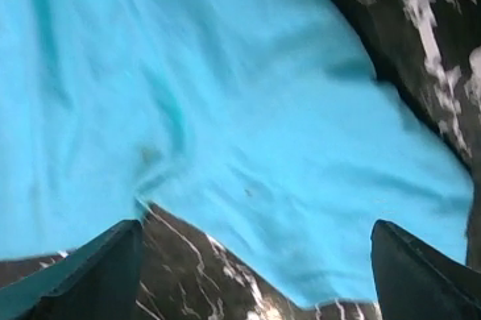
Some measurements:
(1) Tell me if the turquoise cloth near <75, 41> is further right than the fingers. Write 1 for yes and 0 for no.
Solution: 0
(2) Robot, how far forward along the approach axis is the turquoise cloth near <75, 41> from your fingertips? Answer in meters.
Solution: 0.152 m
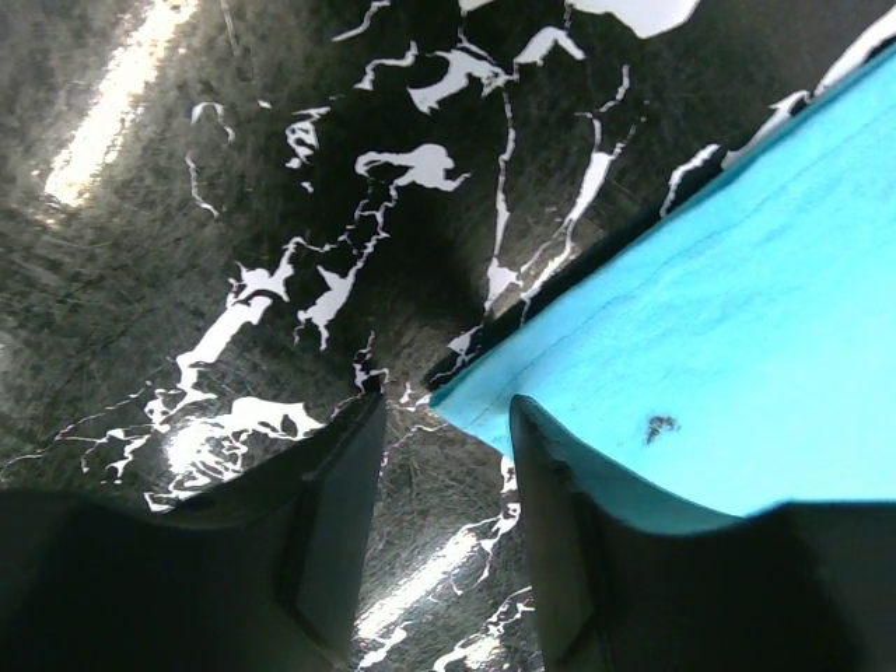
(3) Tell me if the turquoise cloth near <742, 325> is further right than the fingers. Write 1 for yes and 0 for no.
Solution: 1
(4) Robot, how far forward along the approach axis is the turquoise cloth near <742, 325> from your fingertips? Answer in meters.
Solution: 0.026 m
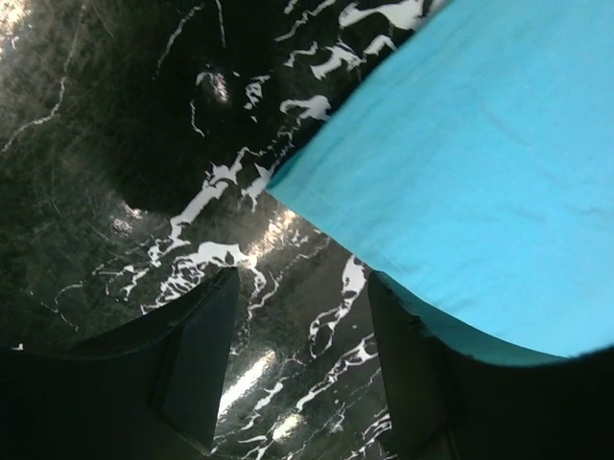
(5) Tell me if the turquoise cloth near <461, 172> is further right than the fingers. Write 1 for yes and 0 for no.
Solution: 1
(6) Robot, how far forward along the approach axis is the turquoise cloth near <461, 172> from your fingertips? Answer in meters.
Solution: 0.070 m
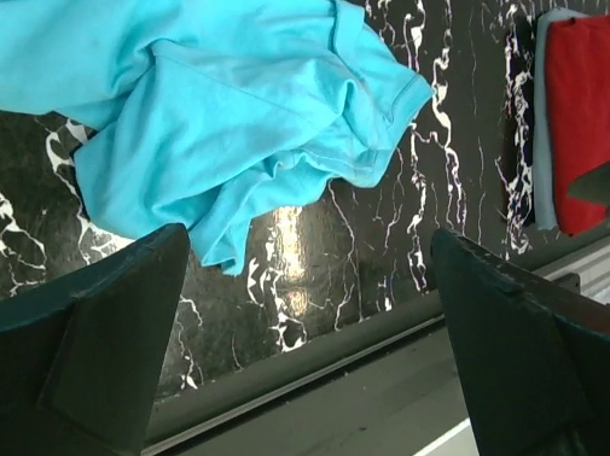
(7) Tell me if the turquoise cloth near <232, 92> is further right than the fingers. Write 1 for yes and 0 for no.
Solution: 0
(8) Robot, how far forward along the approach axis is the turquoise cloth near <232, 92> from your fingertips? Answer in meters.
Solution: 0.146 m
